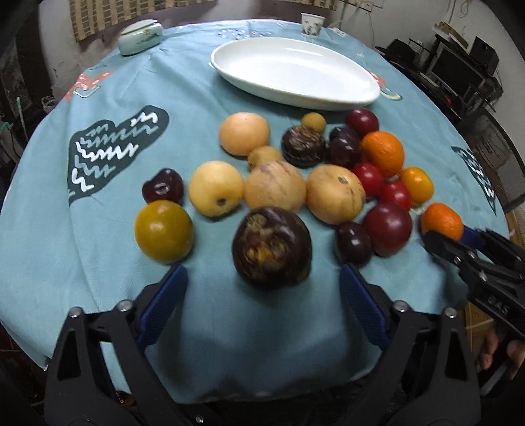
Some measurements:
Pushing the dark purple wrinkled fruit at <272, 242> to the white oval plate at <288, 71> moves it, in depth from the camera, farther
Toward the white oval plate at <288, 71>, the dark purple wrinkled fruit at <272, 242> must move in the image in this vertical direction: up.
